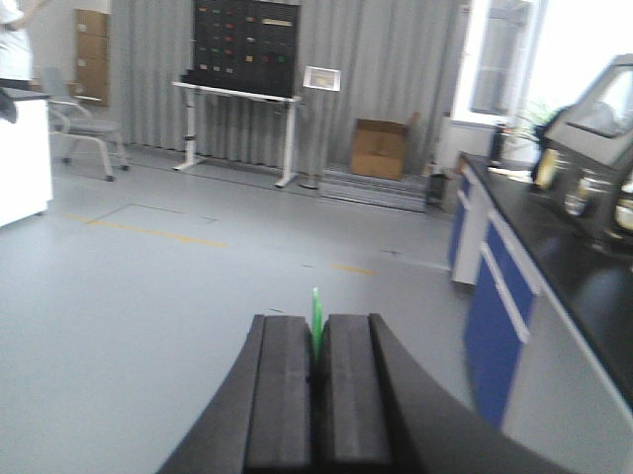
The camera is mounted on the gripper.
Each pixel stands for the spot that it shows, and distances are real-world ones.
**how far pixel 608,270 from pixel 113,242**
approximately 2.56 meters

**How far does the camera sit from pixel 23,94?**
approximately 2.91 meters

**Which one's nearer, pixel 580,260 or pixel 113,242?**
pixel 580,260

